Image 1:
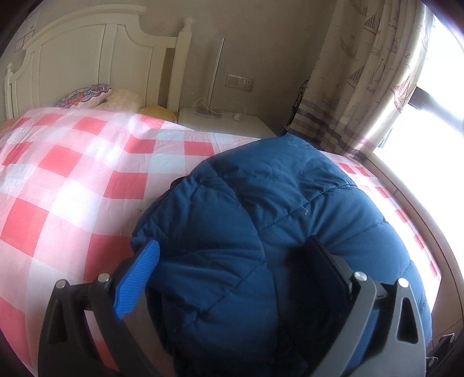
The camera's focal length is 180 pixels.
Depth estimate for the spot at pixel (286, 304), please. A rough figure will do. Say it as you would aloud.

nine centimetres

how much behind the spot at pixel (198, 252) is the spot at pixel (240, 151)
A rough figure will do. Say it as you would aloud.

six centimetres

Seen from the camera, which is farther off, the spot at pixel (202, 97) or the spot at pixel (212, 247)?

the spot at pixel (202, 97)

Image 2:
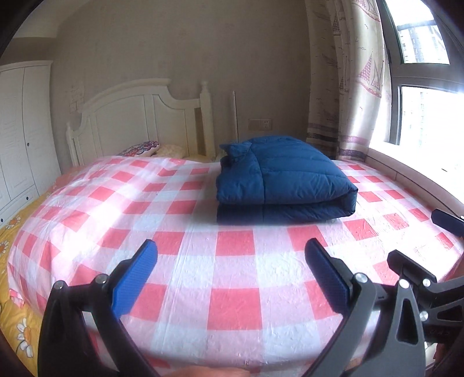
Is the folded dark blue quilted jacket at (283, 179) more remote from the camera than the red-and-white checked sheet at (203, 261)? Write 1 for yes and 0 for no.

1

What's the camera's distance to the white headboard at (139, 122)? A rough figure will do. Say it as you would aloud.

one hundred twenty-one centimetres

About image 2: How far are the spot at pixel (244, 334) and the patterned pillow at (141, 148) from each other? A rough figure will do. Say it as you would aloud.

one hundred fourteen centimetres

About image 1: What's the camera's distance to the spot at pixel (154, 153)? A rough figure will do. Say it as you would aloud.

twenty-nine centimetres

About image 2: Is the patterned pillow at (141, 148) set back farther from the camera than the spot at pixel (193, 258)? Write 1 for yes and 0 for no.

1

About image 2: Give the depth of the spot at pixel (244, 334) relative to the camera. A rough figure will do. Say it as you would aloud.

thirteen centimetres

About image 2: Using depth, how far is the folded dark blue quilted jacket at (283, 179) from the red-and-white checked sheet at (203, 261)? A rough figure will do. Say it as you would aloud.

eighteen centimetres

